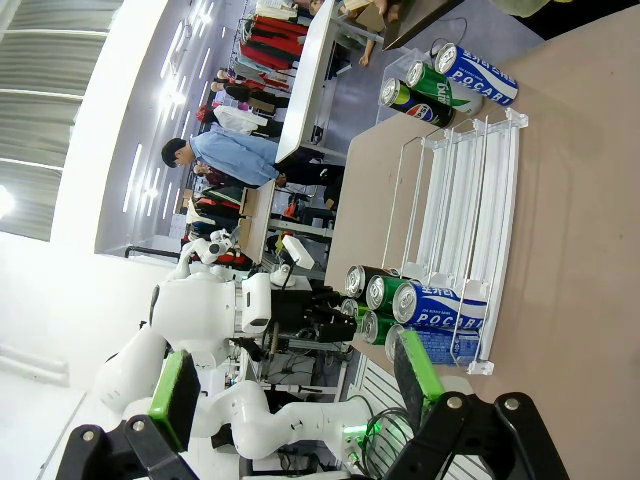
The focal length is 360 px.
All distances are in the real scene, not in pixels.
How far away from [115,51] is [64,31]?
0.75m

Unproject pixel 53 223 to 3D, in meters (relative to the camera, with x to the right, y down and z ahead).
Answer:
(-2.800, -0.248, 3.094)

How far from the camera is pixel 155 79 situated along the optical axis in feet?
12.11

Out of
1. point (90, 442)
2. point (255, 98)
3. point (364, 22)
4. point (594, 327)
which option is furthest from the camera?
point (255, 98)

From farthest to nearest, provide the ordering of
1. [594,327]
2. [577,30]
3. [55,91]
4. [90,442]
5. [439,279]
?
1. [55,91]
2. [439,279]
3. [577,30]
4. [594,327]
5. [90,442]

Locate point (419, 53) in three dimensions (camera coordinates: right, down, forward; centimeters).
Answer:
(67.6, -133.2, 220.6)

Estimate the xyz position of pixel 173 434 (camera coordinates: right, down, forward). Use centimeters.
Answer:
(-4.6, 5.8, 9.7)

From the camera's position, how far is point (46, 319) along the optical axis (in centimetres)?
308.1

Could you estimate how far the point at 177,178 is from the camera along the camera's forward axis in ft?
17.48

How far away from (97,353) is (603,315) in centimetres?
417.0

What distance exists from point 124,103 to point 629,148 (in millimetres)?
4062

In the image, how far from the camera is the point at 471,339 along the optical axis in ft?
1.54

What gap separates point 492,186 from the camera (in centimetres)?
51.5

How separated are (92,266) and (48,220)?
0.72 metres

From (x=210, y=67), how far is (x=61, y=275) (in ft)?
12.63

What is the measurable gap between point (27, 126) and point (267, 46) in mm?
2784

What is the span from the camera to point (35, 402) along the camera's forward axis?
2.70 metres

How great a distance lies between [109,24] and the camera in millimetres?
3006

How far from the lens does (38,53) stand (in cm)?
273.3

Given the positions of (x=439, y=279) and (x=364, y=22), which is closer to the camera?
(x=439, y=279)

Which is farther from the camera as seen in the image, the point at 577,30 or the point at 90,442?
the point at 577,30

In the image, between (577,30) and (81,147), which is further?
(81,147)

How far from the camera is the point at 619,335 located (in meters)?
0.29
